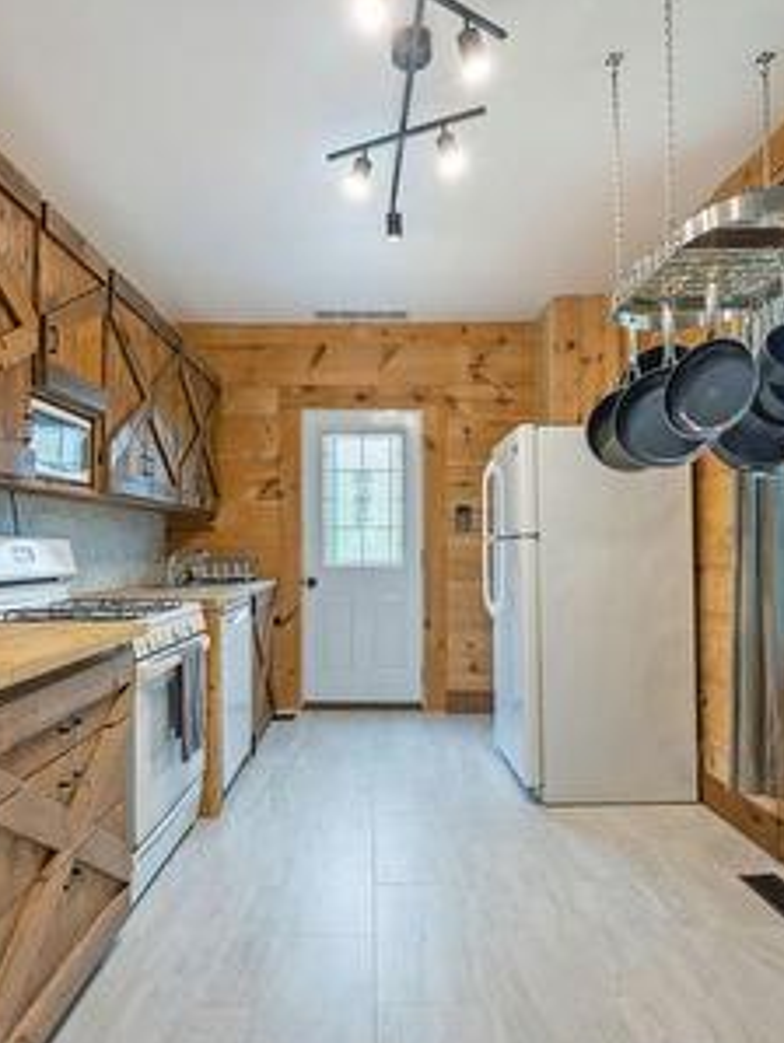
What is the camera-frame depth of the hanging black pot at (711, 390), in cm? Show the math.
Opposite edges: (710, 339), (710, 442)
Real size parallel to the image plane ≈ 31.5 cm
Size in pixels = 442 − 339 = 103 px
Focal length ≈ 790 px
Distance from the camera = focal length × real size ÷ size in pixels = 790 × 31.5 ÷ 103 = 241.6 cm
